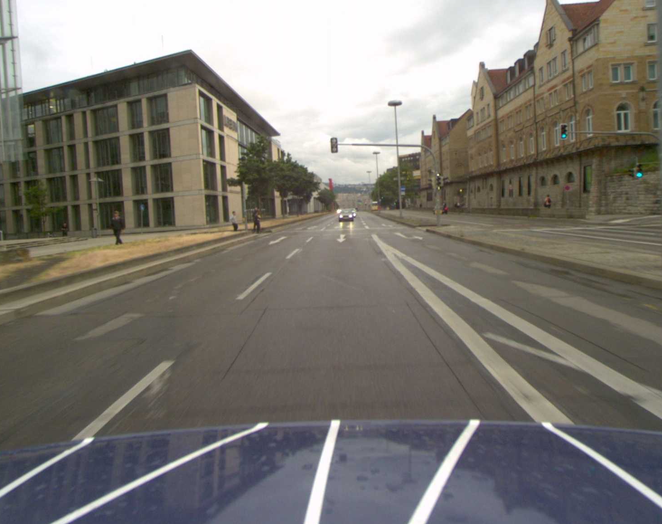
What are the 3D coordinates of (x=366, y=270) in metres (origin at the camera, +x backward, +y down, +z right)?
(-10.55, 0.19, 0.91)

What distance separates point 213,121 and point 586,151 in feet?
123

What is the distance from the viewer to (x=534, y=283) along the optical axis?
819 cm

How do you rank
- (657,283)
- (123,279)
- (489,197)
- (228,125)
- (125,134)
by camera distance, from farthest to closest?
(489,197), (228,125), (125,134), (123,279), (657,283)

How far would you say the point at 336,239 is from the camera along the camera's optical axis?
21.3 m

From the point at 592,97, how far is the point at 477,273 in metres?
32.7

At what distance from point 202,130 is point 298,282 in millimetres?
36996

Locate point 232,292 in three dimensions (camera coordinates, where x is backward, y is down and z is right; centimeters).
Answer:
(-862, 60, -202)

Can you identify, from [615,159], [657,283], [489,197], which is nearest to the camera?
[657,283]

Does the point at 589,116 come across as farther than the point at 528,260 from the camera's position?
Yes

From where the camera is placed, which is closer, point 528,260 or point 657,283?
point 657,283

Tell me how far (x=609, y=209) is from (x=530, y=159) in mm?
15594

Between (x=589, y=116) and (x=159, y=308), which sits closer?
(x=159, y=308)

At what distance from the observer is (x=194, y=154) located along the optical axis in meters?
41.5

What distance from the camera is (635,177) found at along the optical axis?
28.9m

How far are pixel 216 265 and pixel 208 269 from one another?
2.58 feet

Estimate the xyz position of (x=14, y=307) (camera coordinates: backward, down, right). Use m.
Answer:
(-7.12, 0.74, -5.32)

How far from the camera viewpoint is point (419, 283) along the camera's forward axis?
339 inches

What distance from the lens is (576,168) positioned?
119 ft

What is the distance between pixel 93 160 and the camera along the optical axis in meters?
47.6

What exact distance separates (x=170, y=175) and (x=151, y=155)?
5.34m

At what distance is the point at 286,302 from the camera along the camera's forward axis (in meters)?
7.61

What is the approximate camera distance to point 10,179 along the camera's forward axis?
5461cm
